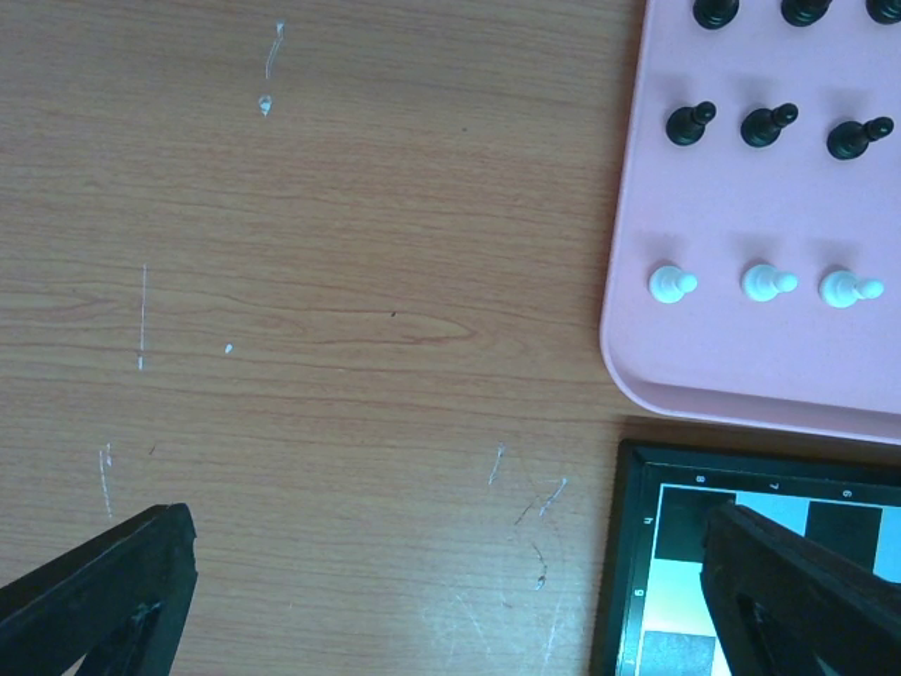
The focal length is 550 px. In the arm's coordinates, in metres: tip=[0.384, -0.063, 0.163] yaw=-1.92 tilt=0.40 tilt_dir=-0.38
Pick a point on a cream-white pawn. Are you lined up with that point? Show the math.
Cream-white pawn: pixel (842, 288)
Where the gripper would land: (444, 405)
Gap right in the image ≈ 0.169 m
Gap up in the image ≈ 0.052 m
Image right, in the arm's axes = (cos(yaw), sin(yaw)) = (cos(-1.92), sin(-1.92)) = (-0.342, -0.940)
Image up, in the arm's axes = (-sin(yaw), cos(yaw)) = (0.940, -0.342)
Move = gap right · image right + gap up · image up = 0.169 · (-0.342, -0.940) + 0.052 · (0.940, -0.342) = (-0.009, -0.177) m
New position = tip + move = (0.384, -0.063) + (-0.009, -0.177) = (0.375, -0.240) m
Distance to move = √((-0.009)² + (-0.177)²) = 0.177 m
Lined up (within 0.02 m)? 0.177 ≥ 0.02, so no
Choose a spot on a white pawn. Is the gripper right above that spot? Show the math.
White pawn: pixel (668, 285)
Where the gripper would land: (444, 405)
Gap right in the image ≈ 0.094 m
Gap up in the image ≈ 0.052 m
Image right, in the arm's axes = (cos(yaw), sin(yaw)) = (cos(-1.92), sin(-1.92)) = (-0.342, -0.940)
Image up, in the arm's axes = (-sin(yaw), cos(yaw)) = (0.940, -0.342)
Move = gap right · image right + gap up · image up = 0.094 · (-0.342, -0.940) + 0.052 · (0.940, -0.342) = (0.017, -0.106) m
New position = tip + move = (0.384, -0.063) + (0.017, -0.106) = (0.401, -0.169) m
Distance to move = √(0.017² + (-0.106)²) = 0.107 m
Lined up (within 0.02 m)? 0.107 ≥ 0.02, so no
